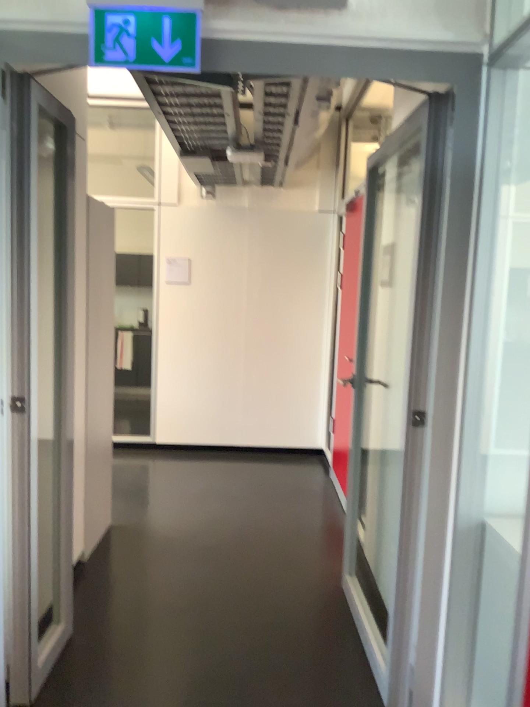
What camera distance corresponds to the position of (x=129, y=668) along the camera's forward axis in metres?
2.25

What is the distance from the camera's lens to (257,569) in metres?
3.10

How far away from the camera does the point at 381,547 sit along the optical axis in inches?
97.9

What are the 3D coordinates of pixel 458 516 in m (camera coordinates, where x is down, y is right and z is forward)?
(0.52, 0.61, 1.86)

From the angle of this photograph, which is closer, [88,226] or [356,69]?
[356,69]

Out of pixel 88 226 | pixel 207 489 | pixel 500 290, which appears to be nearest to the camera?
pixel 500 290

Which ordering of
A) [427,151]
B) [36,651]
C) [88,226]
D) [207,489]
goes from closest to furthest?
[427,151] < [36,651] < [88,226] < [207,489]

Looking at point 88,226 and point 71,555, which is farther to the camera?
point 88,226

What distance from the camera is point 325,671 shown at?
229 cm

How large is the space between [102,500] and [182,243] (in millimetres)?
2375

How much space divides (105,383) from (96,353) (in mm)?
290

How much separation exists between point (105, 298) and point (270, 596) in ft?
5.84

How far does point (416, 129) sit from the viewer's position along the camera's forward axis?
6.63 feet

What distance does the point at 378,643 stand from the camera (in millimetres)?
2299

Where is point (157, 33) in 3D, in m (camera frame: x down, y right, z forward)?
(-0.89, -0.30, 1.64)

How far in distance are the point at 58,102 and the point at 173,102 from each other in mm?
599

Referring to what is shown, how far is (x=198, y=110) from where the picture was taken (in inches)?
104

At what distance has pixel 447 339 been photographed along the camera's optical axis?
182 centimetres

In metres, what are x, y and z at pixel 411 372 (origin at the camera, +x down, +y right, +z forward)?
(0.07, 0.48, 1.95)

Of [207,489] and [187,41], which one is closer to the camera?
[187,41]

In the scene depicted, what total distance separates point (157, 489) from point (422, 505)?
268 centimetres

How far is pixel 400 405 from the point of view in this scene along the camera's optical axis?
2299 mm

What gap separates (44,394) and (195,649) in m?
1.20
